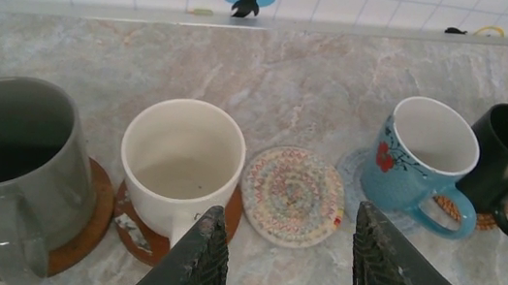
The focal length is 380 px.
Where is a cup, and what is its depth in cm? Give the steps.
Position in the image: (426, 148)
Endpoints: (411, 215), (456, 112)
Size in the image = √((456 − 411)² + (215 − 112)²) = 112 px
Real size ≈ 10.7 cm
Depth = focal length × real size / size in the image = 380 × 10.7 / 112 = 36.3 cm
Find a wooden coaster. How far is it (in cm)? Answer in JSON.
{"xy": [79, 246], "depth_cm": 29.4}
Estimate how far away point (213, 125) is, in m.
0.290
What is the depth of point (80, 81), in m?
0.405
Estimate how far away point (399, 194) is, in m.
0.344
